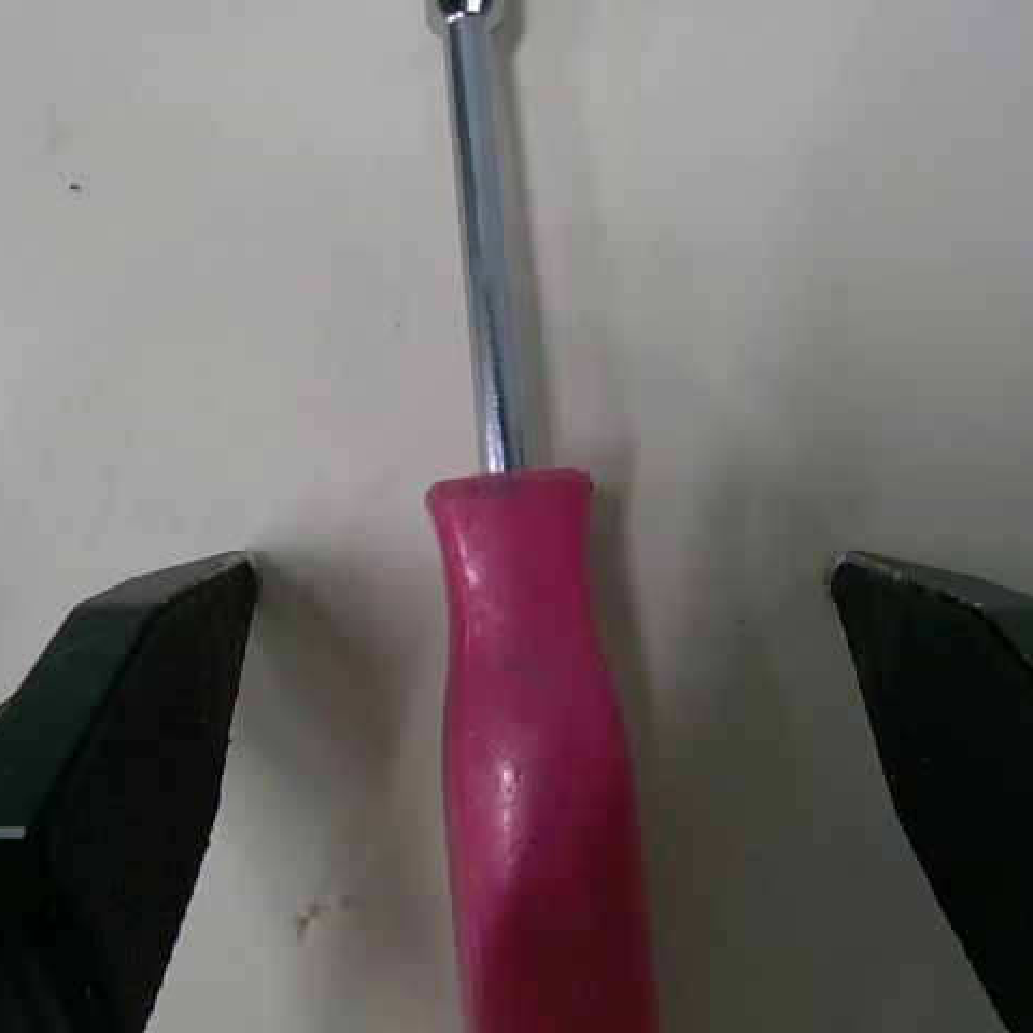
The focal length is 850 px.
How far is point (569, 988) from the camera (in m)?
0.08
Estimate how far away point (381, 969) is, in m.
0.09
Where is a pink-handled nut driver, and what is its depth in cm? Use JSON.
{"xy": [534, 754], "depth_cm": 8.4}
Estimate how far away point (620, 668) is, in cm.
9.8
